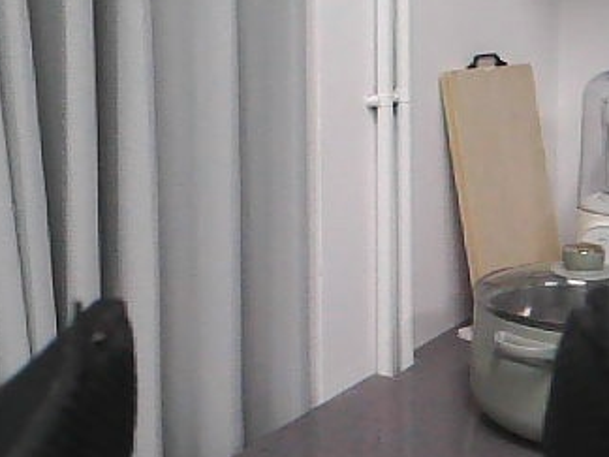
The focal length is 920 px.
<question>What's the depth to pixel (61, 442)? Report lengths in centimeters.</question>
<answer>~8.7 cm</answer>
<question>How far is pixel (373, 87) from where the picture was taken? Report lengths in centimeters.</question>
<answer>~114.9 cm</answer>
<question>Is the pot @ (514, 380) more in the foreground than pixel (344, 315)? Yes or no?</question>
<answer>Yes</answer>
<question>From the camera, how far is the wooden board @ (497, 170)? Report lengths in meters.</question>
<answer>~1.360 m</answer>
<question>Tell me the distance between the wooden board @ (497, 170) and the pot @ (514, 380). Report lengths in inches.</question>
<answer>~17.3 in</answer>
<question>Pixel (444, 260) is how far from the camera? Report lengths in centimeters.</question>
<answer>~133.0 cm</answer>
